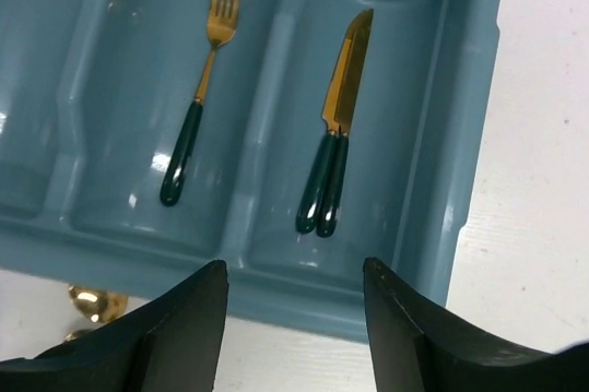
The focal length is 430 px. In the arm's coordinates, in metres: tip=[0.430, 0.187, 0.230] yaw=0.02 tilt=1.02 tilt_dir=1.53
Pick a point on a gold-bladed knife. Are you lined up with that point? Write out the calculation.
Gold-bladed knife: pixel (319, 206)
Going straight down, the gripper lands at: (282, 272)
Offset right in the image ≈ 0.030 m
Offset up in the image ≈ 0.050 m
Image right, in the arm's axes = (cos(yaw), sin(yaw)) = (cos(0.02), sin(0.02)) = (1.000, 0.020)
Image up, in the arm's axes = (-sin(yaw), cos(yaw)) = (-0.020, 1.000)
Move = offset right × image right + offset up × image up = 0.030 × (1.000, 0.020) + 0.050 × (-0.020, 1.000) = (0.029, 0.051) m
New position = tip + move = (0.430, 0.187) + (0.029, 0.051) = (0.459, 0.238) m
Length of the move = √(0.029² + 0.051²) = 0.059 m
Lined up (within 0.02 m)? 0.059 ≥ 0.02, so no
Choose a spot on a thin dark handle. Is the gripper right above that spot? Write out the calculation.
Thin dark handle: pixel (173, 182)
Going straight down, the gripper lands at: (282, 272)
Offset right in the image ≈ -0.083 m
Offset up in the image ≈ 0.069 m
Image right, in the arm's axes = (cos(yaw), sin(yaw)) = (cos(0.02), sin(0.02)) = (1.000, 0.020)
Image up, in the arm's axes = (-sin(yaw), cos(yaw)) = (-0.020, 1.000)
Move = offset right × image right + offset up × image up = -0.083 × (1.000, 0.020) + 0.069 × (-0.020, 1.000) = (-0.084, 0.067) m
New position = tip + move = (0.430, 0.187) + (-0.084, 0.067) = (0.346, 0.254) m
Length of the move = √((-0.084)² + 0.067²) = 0.107 m
Lined up (within 0.02 m)? 0.107 ≥ 0.02, so no
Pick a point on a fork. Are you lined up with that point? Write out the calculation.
Fork: pixel (222, 23)
Going straight down, the gripper lands at: (282, 272)
Offset right in the image ≈ -0.047 m
Offset up in the image ≈ 0.198 m
Image right, in the arm's axes = (cos(yaw), sin(yaw)) = (cos(0.02), sin(0.02)) = (1.000, 0.020)
Image up, in the arm's axes = (-sin(yaw), cos(yaw)) = (-0.020, 1.000)
Move = offset right × image right + offset up × image up = -0.047 × (1.000, 0.020) + 0.198 × (-0.020, 1.000) = (-0.051, 0.197) m
New position = tip + move = (0.430, 0.187) + (-0.051, 0.197) = (0.379, 0.384) m
Length of the move = √((-0.051)² + 0.197²) = 0.203 m
Lined up (within 0.02 m)? 0.203 ≥ 0.02, so no
